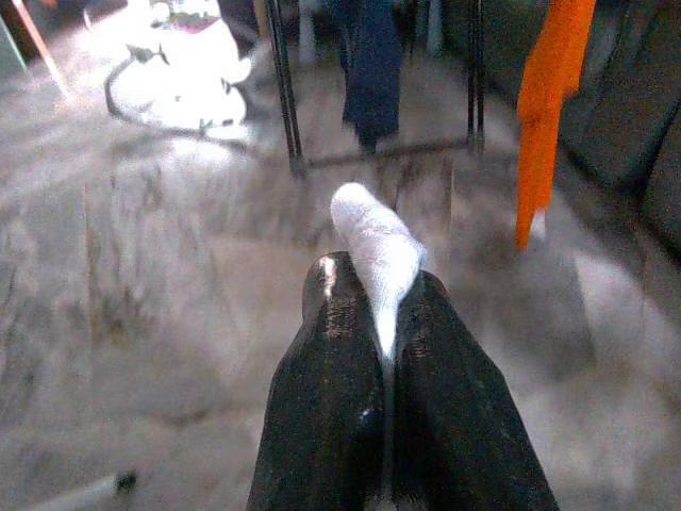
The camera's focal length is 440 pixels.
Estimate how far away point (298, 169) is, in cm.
127.0
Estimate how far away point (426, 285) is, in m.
0.076
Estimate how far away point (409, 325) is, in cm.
6.8
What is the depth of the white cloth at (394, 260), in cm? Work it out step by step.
Actual span ≈ 1.2 cm
Endpoints: (358, 275), (423, 249)
Apparent span = √((423 - 358)² + (275 - 249)²) = 70 px
Distance from the camera = focal length × actual span / apparent span = 440 × 1.2 / 70 = 7.5 cm
